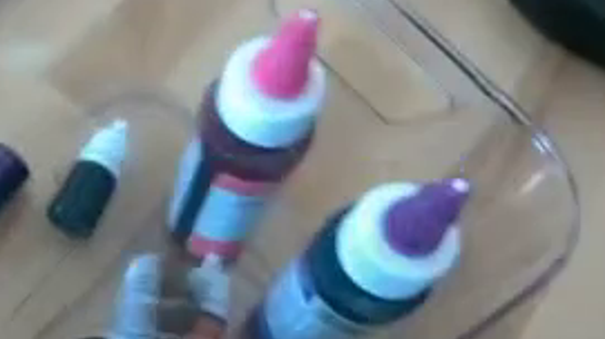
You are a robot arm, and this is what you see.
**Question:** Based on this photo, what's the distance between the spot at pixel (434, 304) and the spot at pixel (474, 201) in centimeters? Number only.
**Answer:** 5.3

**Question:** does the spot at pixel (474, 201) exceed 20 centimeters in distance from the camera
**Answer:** Yep.

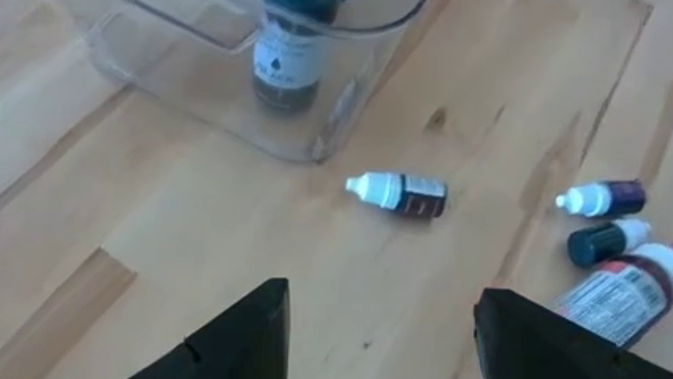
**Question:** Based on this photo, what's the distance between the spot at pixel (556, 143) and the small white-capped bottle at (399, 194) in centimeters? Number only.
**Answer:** 11.6

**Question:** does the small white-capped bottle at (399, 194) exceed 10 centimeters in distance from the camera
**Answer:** Yep.

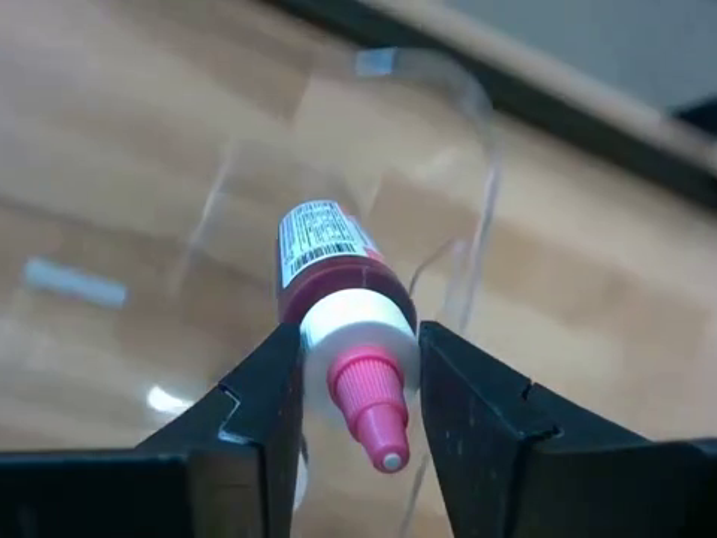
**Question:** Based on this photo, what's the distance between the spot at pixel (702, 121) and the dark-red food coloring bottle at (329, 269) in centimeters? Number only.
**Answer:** 31.1

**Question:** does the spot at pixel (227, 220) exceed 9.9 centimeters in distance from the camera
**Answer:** Yep.

